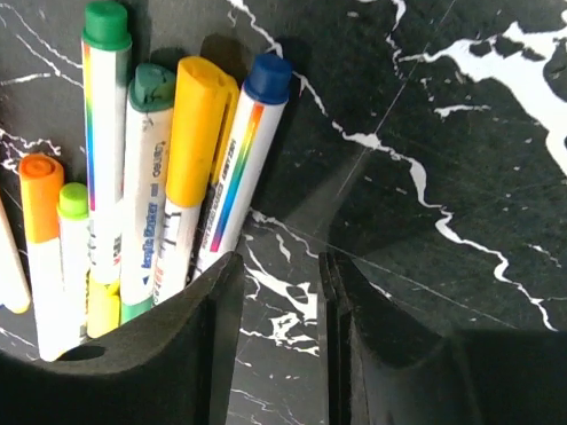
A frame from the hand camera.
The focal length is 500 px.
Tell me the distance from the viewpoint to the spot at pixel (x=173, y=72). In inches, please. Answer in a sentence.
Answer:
The camera sees the spot at pixel (x=173, y=72) at a depth of 4.8 in.
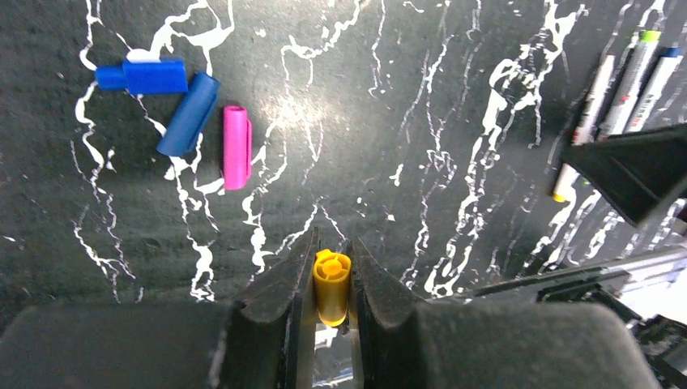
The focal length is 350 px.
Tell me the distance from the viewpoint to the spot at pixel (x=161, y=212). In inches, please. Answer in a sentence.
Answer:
The camera sees the spot at pixel (x=161, y=212) at a depth of 7.3 in.
